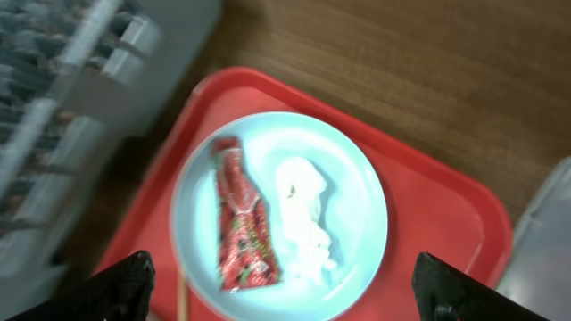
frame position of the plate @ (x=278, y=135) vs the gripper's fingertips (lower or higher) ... Higher.
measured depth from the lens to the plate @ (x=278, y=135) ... 26 cm.
